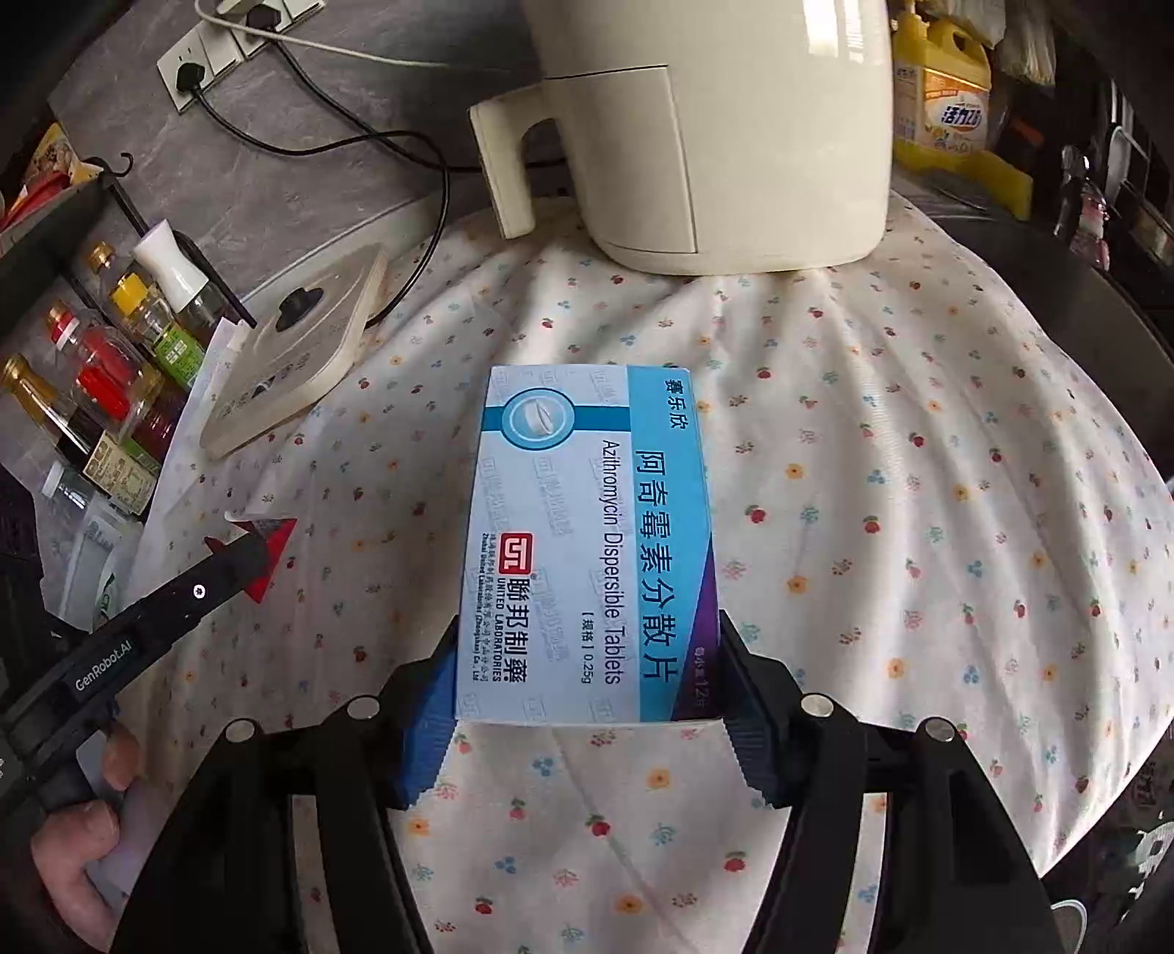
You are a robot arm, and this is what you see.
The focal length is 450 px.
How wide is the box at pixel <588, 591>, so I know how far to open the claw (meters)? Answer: 0.063 meters
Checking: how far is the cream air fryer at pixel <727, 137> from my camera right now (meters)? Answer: 0.148 meters
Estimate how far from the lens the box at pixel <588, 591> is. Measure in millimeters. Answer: 107 millimeters
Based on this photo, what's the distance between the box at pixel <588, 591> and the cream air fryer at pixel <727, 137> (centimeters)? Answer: 20.3 centimeters
